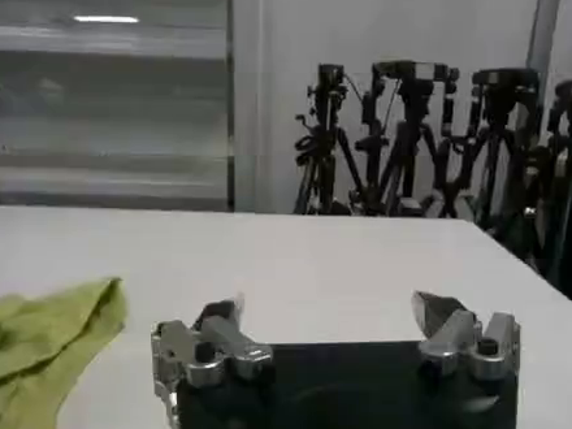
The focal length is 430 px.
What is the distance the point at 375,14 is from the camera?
1.596 meters

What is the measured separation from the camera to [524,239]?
1.271 meters

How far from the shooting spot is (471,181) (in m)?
1.495

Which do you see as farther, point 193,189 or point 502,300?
point 193,189

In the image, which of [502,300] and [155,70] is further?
[155,70]

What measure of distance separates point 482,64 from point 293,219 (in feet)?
4.401

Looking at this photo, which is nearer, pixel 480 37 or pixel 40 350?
pixel 40 350

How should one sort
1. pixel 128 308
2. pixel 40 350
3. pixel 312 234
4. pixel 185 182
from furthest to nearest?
pixel 185 182, pixel 312 234, pixel 128 308, pixel 40 350

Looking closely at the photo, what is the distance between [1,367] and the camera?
32.9cm

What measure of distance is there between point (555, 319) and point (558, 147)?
1.156 metres

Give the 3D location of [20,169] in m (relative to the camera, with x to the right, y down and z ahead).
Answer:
(-0.770, -0.131, 1.314)

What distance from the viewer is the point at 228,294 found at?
45.6cm

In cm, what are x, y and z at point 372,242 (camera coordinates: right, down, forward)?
(12.5, 4.0, 61.0)

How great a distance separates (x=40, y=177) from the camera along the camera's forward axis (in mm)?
1220

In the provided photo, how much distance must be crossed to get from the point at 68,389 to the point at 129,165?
1.161 m

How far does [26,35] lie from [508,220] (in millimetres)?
1393

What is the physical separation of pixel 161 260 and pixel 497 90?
113.5cm

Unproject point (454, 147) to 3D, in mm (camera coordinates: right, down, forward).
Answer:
(569, -226, 1410)

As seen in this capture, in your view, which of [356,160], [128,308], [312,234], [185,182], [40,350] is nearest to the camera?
[40,350]

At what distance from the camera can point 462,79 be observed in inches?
64.93

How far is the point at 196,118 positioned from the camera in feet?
4.974

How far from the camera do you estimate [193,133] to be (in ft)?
5.021

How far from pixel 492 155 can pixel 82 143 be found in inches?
53.97
